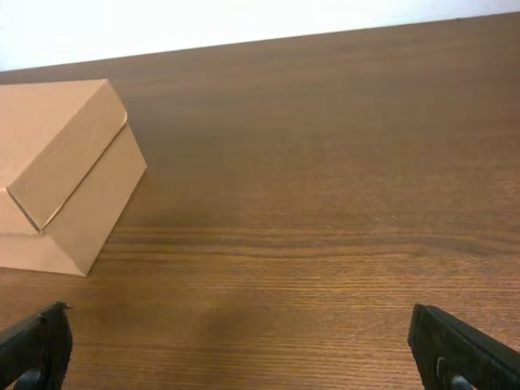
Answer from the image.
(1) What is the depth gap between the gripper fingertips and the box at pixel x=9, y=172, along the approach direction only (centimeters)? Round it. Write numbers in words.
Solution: thirteen centimetres
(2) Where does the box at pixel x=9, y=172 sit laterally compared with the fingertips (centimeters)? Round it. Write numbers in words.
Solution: left fifteen centimetres
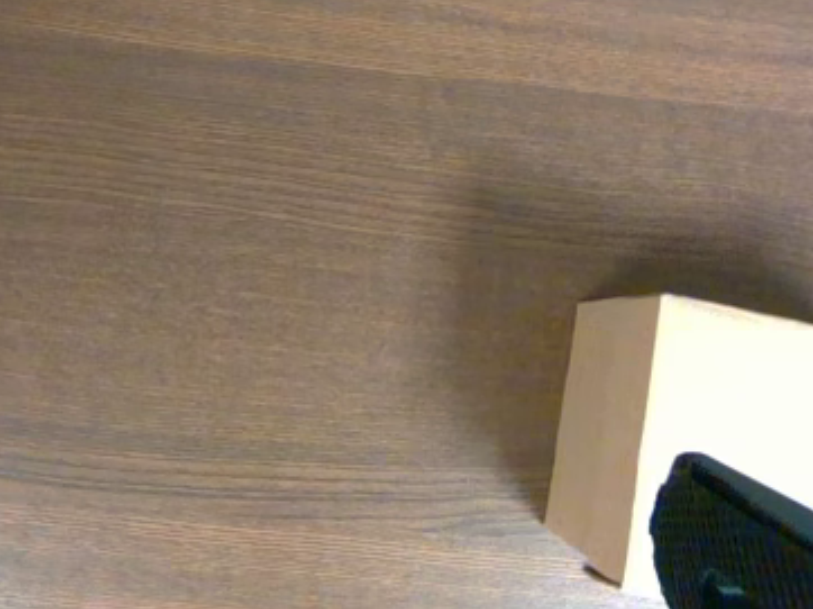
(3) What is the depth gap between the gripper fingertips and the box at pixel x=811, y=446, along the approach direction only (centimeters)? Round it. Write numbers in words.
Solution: nineteen centimetres
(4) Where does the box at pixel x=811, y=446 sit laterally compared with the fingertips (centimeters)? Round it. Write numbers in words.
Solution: right twenty-three centimetres
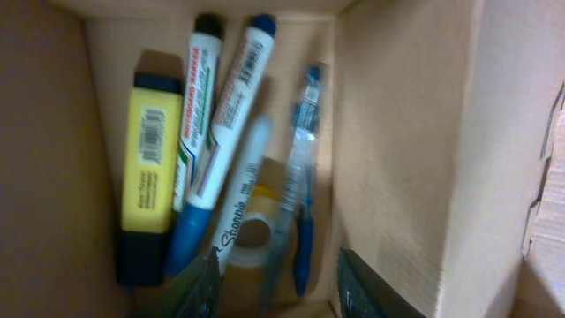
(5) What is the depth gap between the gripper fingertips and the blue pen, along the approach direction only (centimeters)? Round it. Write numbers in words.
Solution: eight centimetres
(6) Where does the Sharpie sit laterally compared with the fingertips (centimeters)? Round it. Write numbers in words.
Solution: left two centimetres
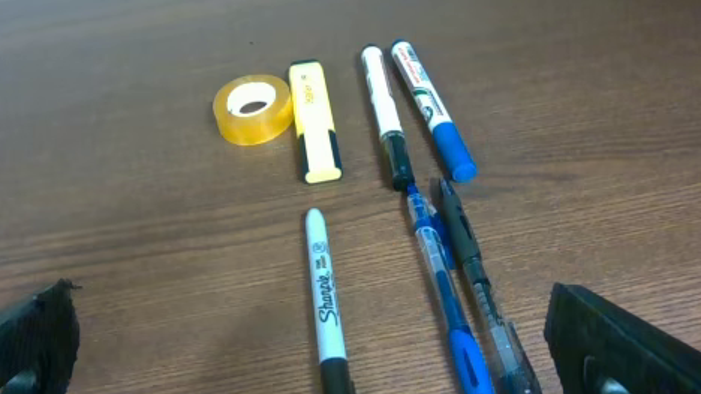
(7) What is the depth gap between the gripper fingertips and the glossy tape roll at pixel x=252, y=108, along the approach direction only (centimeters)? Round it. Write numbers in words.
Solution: twenty-five centimetres
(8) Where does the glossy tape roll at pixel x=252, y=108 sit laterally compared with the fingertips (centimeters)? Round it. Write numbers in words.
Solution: left five centimetres
